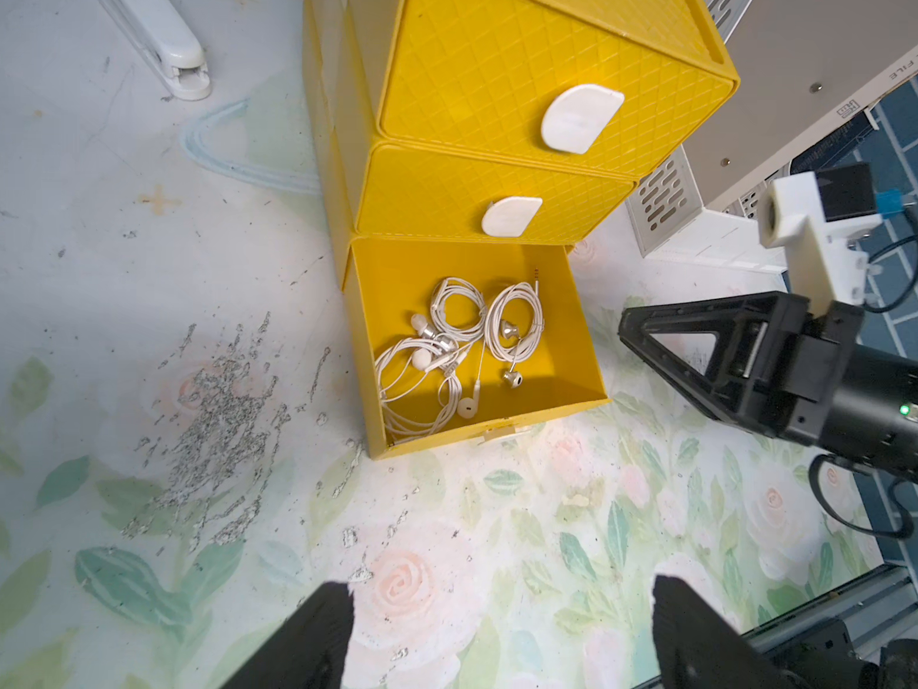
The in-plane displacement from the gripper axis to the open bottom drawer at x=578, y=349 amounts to 0.069 m to the right and 0.060 m down.
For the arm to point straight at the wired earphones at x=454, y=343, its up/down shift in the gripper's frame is 0.046 m down.
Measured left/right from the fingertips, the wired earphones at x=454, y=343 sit 0.037 m to the left.
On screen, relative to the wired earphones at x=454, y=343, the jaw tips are lower.
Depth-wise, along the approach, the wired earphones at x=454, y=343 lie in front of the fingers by 0.232 m.
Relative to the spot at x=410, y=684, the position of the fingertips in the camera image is higher.
